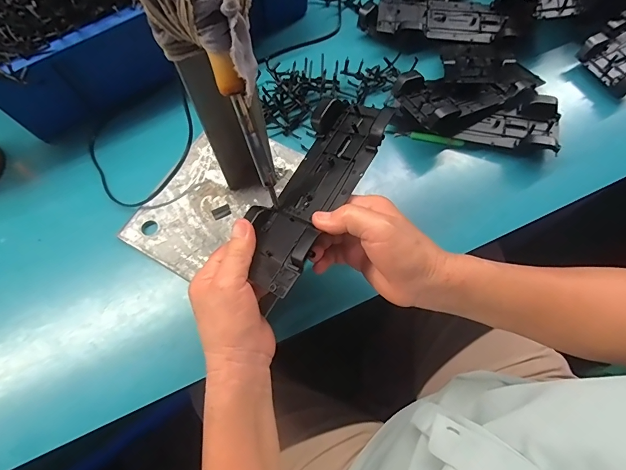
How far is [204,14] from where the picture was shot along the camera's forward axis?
0.760 feet

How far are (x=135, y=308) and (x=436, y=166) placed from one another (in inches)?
14.78

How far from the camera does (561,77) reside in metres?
0.512

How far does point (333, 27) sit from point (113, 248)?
418 mm

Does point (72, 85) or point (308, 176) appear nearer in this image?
point (308, 176)

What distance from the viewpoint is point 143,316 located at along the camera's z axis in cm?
39.1

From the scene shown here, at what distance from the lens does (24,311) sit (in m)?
0.394

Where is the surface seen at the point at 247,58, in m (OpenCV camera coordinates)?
(-0.045, -0.121, 0.258)

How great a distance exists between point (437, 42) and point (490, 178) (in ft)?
0.648

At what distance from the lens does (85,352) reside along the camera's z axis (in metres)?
0.377

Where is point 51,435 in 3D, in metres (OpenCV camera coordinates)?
(-0.239, 0.183, 0.344)

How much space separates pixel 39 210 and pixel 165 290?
0.628 feet

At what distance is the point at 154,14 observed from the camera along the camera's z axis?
24.0cm

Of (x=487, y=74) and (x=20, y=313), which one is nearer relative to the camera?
(x=20, y=313)

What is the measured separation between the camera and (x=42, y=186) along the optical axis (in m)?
0.460

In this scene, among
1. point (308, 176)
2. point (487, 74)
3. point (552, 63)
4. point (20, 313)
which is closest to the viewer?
point (308, 176)

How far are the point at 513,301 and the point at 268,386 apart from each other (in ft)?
0.685

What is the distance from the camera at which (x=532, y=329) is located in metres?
0.314

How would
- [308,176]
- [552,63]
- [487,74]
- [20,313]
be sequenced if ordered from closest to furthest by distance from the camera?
[308,176], [20,313], [487,74], [552,63]

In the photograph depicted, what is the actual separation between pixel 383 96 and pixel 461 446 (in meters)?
0.392

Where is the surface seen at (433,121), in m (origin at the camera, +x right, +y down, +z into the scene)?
(0.132, -0.125, 0.414)

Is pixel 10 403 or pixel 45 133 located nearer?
pixel 10 403

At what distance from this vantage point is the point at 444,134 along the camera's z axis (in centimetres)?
45.8
